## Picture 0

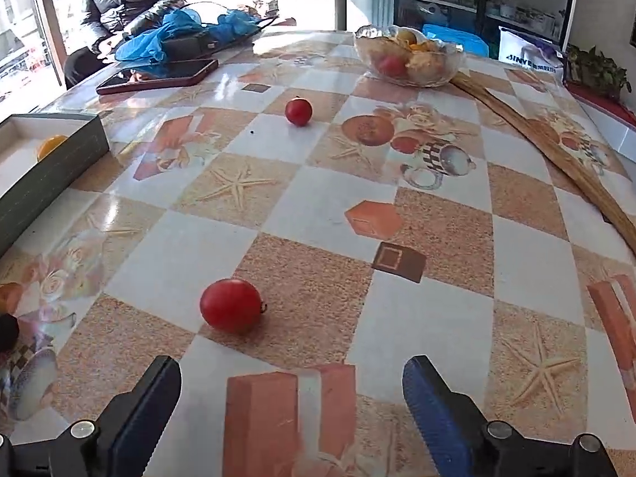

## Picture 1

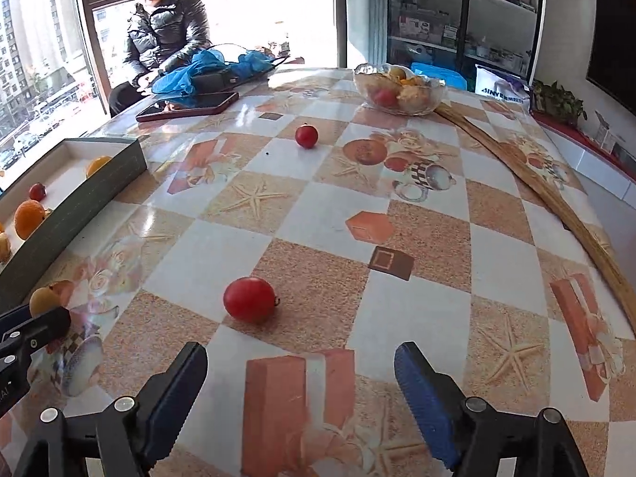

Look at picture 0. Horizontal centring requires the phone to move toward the right.
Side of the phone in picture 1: left.
